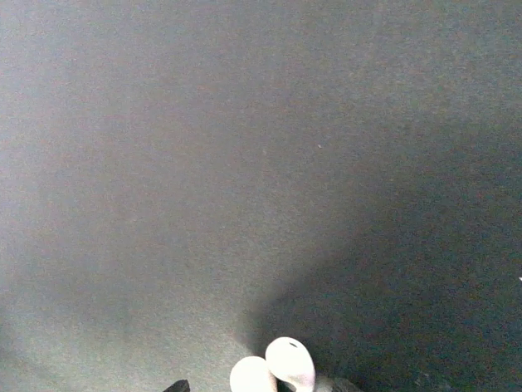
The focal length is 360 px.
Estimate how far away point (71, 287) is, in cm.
18.8
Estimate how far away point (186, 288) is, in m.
0.144
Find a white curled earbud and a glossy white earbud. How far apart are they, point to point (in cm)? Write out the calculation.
White curled earbud: pixel (289, 360), depth ≈ 11.1 cm
Glossy white earbud: pixel (252, 381), depth ≈ 11.3 cm
Difference in the image plane ≈ 1.4 cm
Depth difference = 11.3 - 11.1 = 0.2 cm
Distance = √(difference in the image plane² + depth difference²) = √(1.4² + 0.2²) = 1.4 cm
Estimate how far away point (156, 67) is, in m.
0.159
